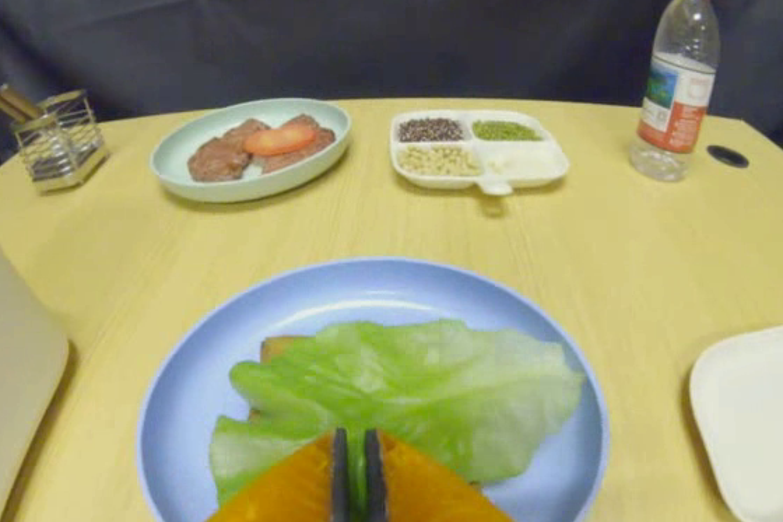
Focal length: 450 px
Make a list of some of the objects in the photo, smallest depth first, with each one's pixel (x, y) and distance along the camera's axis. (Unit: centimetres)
green lettuce leaf: [480, 405], 15.4 cm
white divided tray: [501, 168], 37.7 cm
metal wire basket: [59, 149], 39.2 cm
cooked meat patty: [223, 158], 42.2 cm
tomato slice: [291, 137], 43.3 cm

